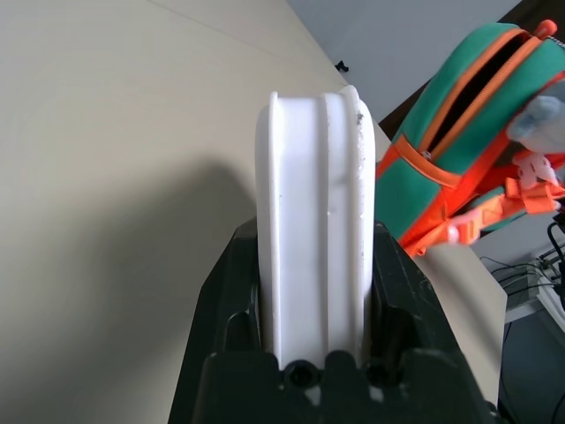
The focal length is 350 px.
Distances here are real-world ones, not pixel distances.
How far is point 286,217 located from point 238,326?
0.027 meters

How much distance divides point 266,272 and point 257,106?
369 mm

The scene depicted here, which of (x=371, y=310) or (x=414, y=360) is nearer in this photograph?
(x=414, y=360)

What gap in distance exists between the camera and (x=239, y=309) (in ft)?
0.256

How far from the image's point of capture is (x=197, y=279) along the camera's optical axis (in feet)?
0.701

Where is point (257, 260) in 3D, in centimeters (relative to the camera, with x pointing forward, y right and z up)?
(9.5, -0.8, -1.2)

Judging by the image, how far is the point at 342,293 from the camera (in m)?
0.084

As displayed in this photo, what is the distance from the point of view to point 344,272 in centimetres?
8.4

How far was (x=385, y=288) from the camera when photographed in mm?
84

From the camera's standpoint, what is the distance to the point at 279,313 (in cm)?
8.5

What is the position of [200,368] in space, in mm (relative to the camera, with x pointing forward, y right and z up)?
(66, -16, -29)

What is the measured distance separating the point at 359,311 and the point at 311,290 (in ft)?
0.042

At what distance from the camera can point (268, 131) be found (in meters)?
0.081

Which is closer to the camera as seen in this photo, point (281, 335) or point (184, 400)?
point (184, 400)

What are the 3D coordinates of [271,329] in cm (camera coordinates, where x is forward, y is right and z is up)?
(8.6, -0.4, -2.8)

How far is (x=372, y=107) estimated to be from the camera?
9.112 ft

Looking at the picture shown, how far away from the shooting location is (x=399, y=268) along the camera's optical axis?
90 mm

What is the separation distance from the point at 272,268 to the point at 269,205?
0.051 feet

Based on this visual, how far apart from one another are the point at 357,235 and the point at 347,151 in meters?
0.020

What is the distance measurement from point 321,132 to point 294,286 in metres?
0.038

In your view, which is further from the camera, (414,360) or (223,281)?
(223,281)
